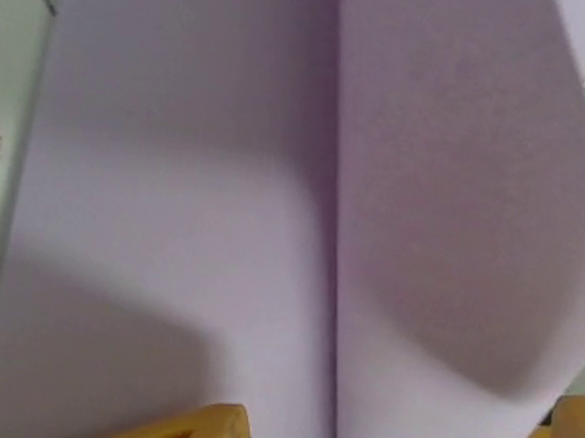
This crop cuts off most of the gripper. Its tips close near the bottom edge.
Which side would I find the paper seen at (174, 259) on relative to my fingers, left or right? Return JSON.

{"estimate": "left"}

